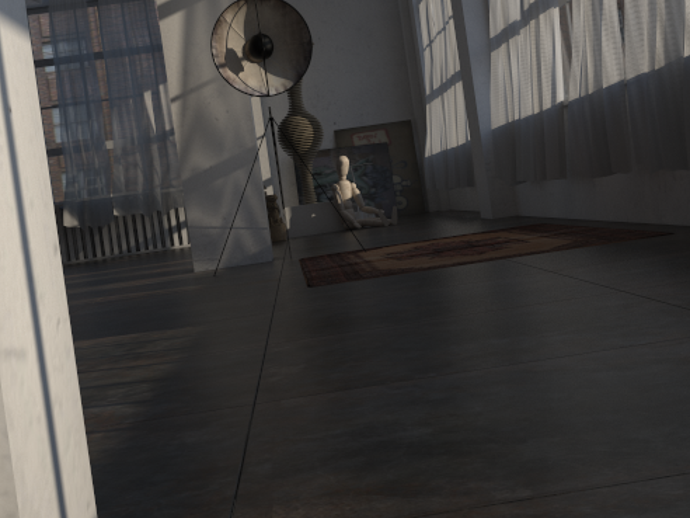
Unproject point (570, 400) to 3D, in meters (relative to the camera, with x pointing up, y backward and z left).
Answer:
(-0.25, -2.19, -0.40)

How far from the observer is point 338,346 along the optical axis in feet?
11.4

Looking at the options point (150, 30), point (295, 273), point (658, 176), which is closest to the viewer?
point (658, 176)

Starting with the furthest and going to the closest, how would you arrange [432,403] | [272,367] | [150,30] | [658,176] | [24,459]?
[150,30] → [658,176] → [272,367] → [432,403] → [24,459]

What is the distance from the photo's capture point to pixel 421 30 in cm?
1656

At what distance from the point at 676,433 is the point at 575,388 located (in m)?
0.48

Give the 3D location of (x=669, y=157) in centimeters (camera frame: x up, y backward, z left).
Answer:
(48, -580, -153)

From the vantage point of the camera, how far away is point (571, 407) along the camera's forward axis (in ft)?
6.96

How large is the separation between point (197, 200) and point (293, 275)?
246cm

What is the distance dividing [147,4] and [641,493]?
17043 mm

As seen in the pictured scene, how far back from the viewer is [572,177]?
29.5ft

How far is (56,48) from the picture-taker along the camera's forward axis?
1779cm

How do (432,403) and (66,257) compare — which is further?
(66,257)

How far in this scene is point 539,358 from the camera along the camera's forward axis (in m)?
2.71

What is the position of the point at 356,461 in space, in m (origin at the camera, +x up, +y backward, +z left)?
(-0.31, -1.95, -0.02)

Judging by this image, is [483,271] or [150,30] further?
[150,30]

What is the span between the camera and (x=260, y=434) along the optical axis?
2.31 m

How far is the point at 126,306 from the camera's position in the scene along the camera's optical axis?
6.49m

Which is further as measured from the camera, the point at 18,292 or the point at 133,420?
the point at 133,420

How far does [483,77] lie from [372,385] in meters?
9.07

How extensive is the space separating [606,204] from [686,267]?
3919mm

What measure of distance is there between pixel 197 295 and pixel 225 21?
2.88 meters

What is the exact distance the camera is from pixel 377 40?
1821cm
